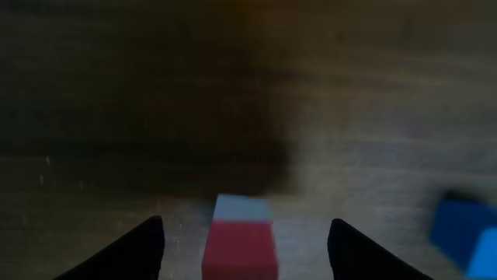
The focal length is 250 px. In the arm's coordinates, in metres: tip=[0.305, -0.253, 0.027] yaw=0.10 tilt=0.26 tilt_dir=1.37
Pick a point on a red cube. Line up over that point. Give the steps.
Red cube: pixel (241, 248)
Going straight down, the gripper lands at: (243, 234)
Gap right in the picture ≈ -0.001 m
Gap up in the picture ≈ -0.002 m
Picture right, in the arm's axes = (cos(yaw), sin(yaw)) = (cos(0.10), sin(0.10)) = (0.995, 0.100)
Picture up, in the arm's axes = (-sin(yaw), cos(yaw)) = (-0.100, 0.995)
Move = gap right * picture right + gap up * picture up = -0.001 * (0.995, 0.100) + (-0.002) * (-0.100, 0.995) = (-0.001, -0.002) m
Target = tip + move = (0.305, -0.253) + (-0.001, -0.002) = (0.304, -0.255) m
Distance to move = sqrt((-0.001)^2 + (-0.002)^2) = 0.002 m
Lined up before the move (within 0.02 m)? 0.002 < 0.02, so yes
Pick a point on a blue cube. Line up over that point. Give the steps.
Blue cube: pixel (466, 229)
Going straight down, the gripper lands at: (243, 234)
Gap right in the picture ≈ 0.105 m
Gap up in the picture ≈ -0.011 m
Picture right, in the arm's axes = (cos(yaw), sin(yaw)) = (cos(0.10), sin(0.10)) = (0.995, 0.100)
Picture up, in the arm's axes = (-sin(yaw), cos(yaw)) = (-0.100, 0.995)
Move = gap right * picture right + gap up * picture up = 0.105 * (0.995, 0.100) + (-0.011) * (-0.100, 0.995) = (0.106, 0.000) m
Target = tip + move = (0.305, -0.253) + (0.106, 0.000) = (0.411, -0.253) m
Distance to move = sqrt(0.106^2 + 0.000^2) = 0.106 m
Lined up before the move (within 0.02 m)? 0.106 >= 0.02, so no
